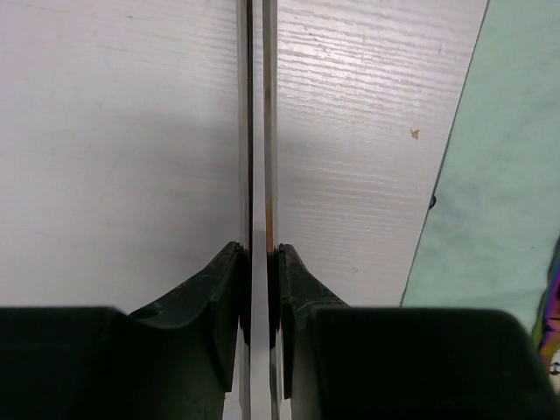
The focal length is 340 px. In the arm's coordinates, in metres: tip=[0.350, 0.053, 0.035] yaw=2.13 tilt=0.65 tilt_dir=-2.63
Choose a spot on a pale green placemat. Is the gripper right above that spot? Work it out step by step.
Pale green placemat: pixel (491, 234)
Spot straight below the gripper: (261, 236)
Gap right in the image ~ 0.117 m
Gap up in the image ~ 0.001 m
Image right, in the arm's axes = (cos(yaw), sin(yaw)) = (cos(2.13), sin(2.13)) = (-0.531, 0.848)
Image up, in the arm's axes = (-sin(yaw), cos(yaw)) = (-0.848, -0.531)
Move = gap right * image right + gap up * image up = 0.117 * (-0.531, 0.848) + 0.001 * (-0.848, -0.531) = (-0.063, 0.099) m
Target = tip + move = (0.350, 0.053) + (-0.063, 0.099) = (0.287, 0.152) m
Length of the move = sqrt((-0.063)**2 + 0.099**2) = 0.117 m
Lined up (within 0.02 m)? 0.117 >= 0.02, so no
